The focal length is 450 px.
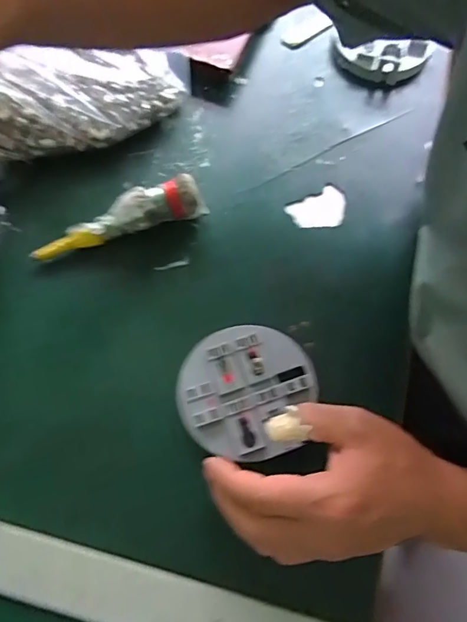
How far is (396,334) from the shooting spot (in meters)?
0.40

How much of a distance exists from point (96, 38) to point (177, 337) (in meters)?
0.23

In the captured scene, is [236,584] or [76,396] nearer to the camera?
[236,584]

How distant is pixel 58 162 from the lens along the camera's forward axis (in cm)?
43.4

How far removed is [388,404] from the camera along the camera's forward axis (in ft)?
1.22

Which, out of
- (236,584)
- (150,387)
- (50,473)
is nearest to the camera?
(236,584)

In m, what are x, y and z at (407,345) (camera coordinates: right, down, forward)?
(0.149, 0.030, 0.390)

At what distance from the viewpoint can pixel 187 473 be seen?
37.5cm

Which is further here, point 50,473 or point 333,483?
point 50,473

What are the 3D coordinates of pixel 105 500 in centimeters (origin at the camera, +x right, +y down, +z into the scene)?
(-10.1, 14.9, 35.7)

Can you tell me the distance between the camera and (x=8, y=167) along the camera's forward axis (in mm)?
426

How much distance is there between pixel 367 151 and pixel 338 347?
19.9cm

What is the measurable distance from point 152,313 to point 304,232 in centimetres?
15.7

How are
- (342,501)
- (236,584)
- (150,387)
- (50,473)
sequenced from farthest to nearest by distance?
1. (150,387)
2. (50,473)
3. (236,584)
4. (342,501)

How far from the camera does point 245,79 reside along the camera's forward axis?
0.47 metres

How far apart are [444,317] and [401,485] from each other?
147 millimetres

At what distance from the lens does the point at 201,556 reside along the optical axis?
0.33 metres

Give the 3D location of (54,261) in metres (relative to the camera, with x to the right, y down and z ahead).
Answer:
(-0.158, -0.044, 0.400)

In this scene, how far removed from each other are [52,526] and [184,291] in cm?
21.1

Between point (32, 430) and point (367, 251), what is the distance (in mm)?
327

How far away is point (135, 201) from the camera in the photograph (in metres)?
0.38

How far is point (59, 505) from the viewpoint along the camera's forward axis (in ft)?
1.15

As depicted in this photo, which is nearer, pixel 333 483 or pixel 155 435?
pixel 333 483
